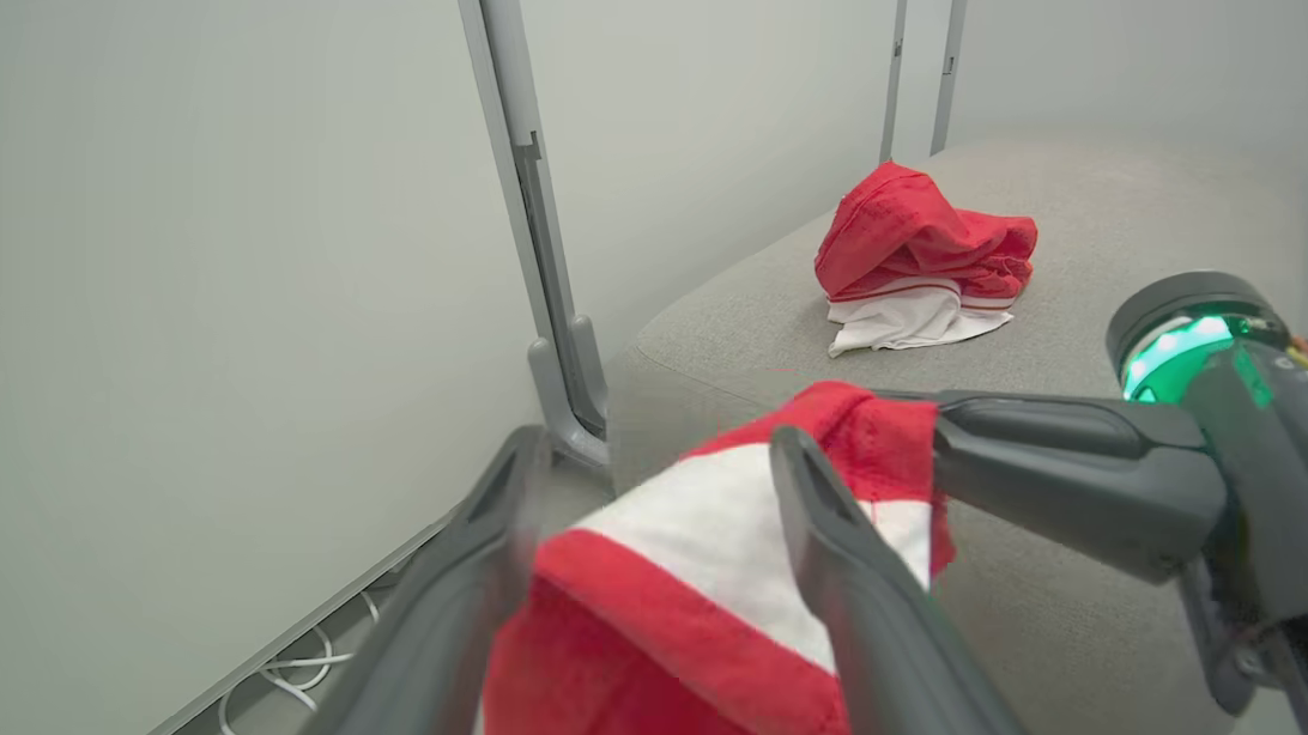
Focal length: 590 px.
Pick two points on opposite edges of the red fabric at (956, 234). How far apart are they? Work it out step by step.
Real size ≈ 16.9 cm
Edge pixels: (829, 230), (1036, 238)
Size in pixels = √((1036 − 829)² + (238 − 230)²) = 207 px
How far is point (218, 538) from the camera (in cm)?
56.0
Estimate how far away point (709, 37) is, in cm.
87.4
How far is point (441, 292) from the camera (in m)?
0.671
